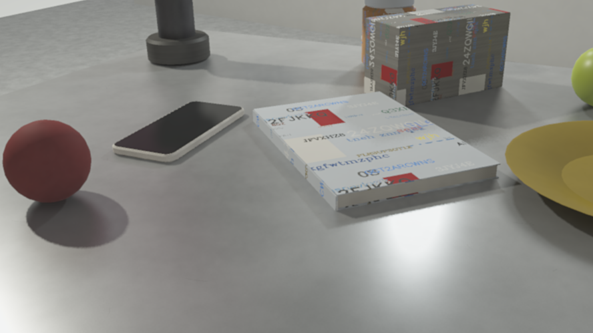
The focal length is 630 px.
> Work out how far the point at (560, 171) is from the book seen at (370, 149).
I'd say 16.2 centimetres.
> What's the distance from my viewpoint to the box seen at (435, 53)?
Roughly 70.5 centimetres.
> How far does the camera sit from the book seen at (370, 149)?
56.4 centimetres, roughly.
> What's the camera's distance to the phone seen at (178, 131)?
The phone seen at (178, 131) sits about 63.2 centimetres away.
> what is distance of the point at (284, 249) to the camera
Approximately 44.0 centimetres.
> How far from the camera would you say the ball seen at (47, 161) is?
Roughly 47.6 centimetres from the viewpoint.
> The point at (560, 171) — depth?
Roughly 53.6 centimetres from the viewpoint.
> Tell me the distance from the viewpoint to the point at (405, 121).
62.8 centimetres.
